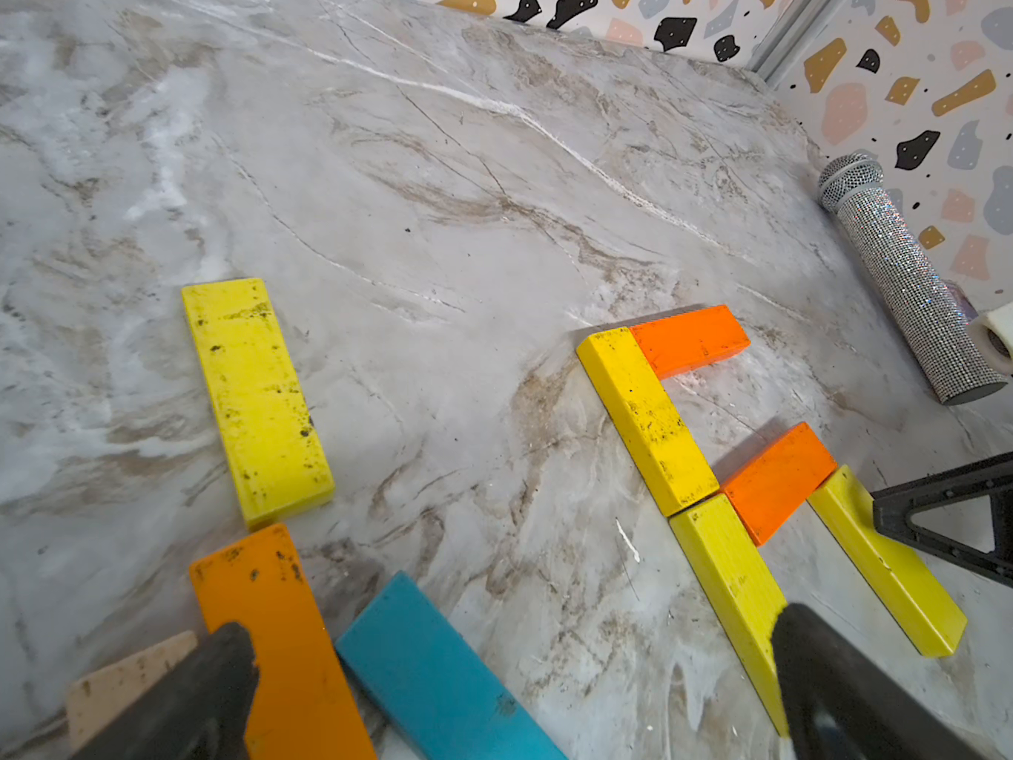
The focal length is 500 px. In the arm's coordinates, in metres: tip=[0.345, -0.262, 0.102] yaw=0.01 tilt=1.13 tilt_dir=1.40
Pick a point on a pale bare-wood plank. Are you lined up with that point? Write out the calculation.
Pale bare-wood plank: pixel (122, 685)
Going straight down, the gripper lands at: (404, 683)
Error right in the image ≈ -0.074 m
Error up in the image ≈ -0.002 m
Image right, in the arm's axes = (cos(yaw), sin(yaw)) = (cos(0.01), sin(0.01)) = (1.000, 0.010)
Image up, in the arm's axes = (-sin(yaw), cos(yaw)) = (-0.010, 1.000)
Move = error right · image right + error up · image up = -0.074 · (1.000, 0.010) + (-0.002) · (-0.010, 1.000) = (-0.074, -0.003) m
Goal = tip + move = (0.345, -0.262) + (-0.074, -0.003) = (0.271, -0.265) m
Length of the move = √((-0.074)² + (-0.003)²) = 0.074 m
Lined up (within 0.02 m)? 0.074 ≥ 0.02, so no
